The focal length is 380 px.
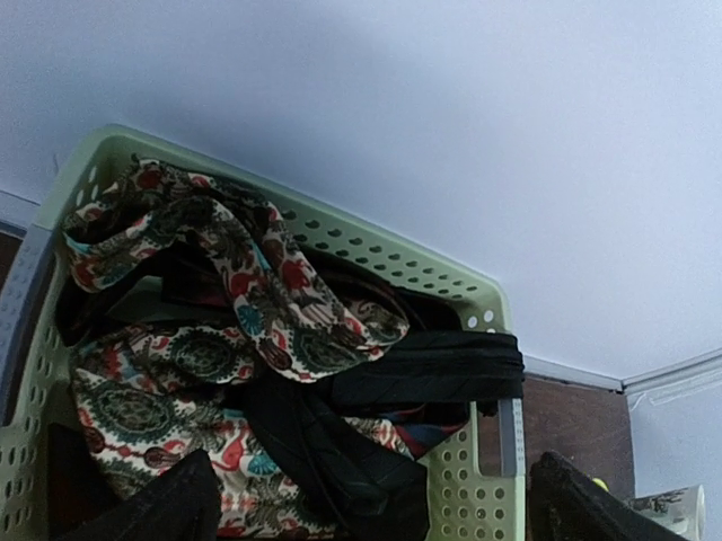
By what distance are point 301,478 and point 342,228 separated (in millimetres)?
139

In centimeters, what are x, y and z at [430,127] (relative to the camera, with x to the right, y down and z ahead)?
(2.7, -6.9, 15.9)

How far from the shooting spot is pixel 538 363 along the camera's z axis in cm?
43.2

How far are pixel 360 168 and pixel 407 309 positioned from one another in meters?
0.104

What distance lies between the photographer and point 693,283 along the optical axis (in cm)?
28.4

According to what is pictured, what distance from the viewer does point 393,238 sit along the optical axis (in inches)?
8.95

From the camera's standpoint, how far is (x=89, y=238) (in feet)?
0.468

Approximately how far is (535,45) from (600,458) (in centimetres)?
55.5

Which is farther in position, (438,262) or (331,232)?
(438,262)

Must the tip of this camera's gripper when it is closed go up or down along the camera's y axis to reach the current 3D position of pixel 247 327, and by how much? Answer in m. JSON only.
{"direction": "up", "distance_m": 0.032}

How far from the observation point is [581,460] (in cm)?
41.6

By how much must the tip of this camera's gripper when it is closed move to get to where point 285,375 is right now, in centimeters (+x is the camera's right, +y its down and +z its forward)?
(-4.1, -0.8, 8.2)

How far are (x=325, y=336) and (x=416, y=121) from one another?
0.103 m

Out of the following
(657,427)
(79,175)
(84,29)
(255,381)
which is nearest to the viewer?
(84,29)

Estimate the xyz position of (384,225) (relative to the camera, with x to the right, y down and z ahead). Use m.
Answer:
(0.008, -0.034, 0.225)

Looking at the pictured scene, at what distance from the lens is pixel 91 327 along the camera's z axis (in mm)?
160

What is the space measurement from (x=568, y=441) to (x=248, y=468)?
409 mm

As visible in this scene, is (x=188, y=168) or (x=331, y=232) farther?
(x=331, y=232)

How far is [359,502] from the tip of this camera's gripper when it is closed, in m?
0.110

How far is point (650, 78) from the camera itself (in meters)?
0.120

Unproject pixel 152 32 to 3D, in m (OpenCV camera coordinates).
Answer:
(-0.085, -0.098, 0.110)

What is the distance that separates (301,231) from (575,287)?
225 mm

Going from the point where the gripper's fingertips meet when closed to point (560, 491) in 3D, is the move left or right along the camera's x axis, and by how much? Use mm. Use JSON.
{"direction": "right", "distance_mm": 45}

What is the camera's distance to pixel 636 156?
160 mm

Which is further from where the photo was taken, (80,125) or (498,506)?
(498,506)

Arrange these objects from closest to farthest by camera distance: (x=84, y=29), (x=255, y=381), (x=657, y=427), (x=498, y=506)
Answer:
(x=84, y=29), (x=255, y=381), (x=498, y=506), (x=657, y=427)

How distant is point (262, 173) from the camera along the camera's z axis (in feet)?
0.612
